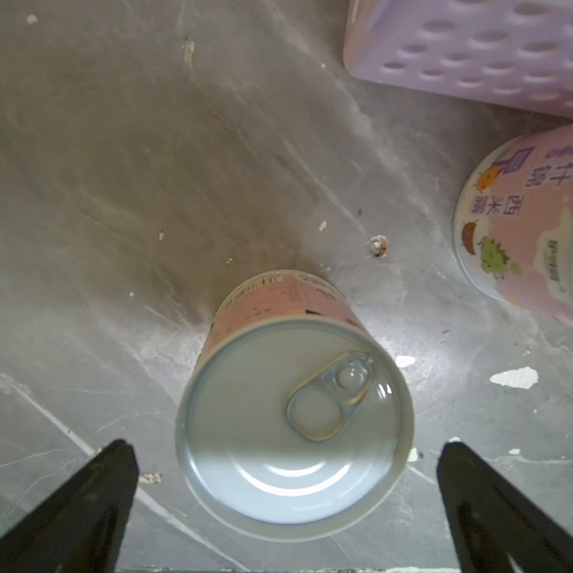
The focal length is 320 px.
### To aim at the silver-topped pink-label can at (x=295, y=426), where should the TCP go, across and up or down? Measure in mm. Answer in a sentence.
The sideways and vertical offset from the gripper's axis to the silver-topped pink-label can at (x=295, y=426) is 4 mm to the right and 2 mm up.

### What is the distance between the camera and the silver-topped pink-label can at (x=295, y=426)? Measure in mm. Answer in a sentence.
The silver-topped pink-label can at (x=295, y=426) has a depth from the camera of 103 mm.

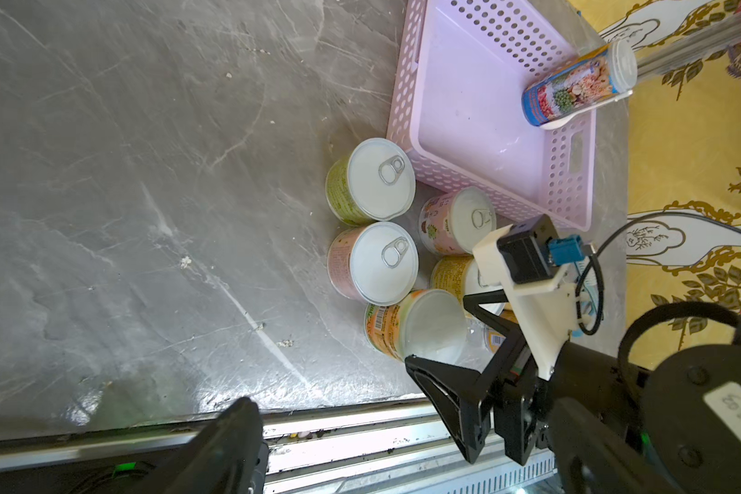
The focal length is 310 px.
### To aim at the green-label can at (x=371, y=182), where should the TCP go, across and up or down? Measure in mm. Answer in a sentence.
The sideways and vertical offset from the gripper's axis to the green-label can at (x=371, y=182) is 28 mm to the left and 4 mm up.

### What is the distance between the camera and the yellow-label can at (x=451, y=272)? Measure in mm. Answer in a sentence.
The yellow-label can at (x=451, y=272) has a depth from the camera of 370 mm.

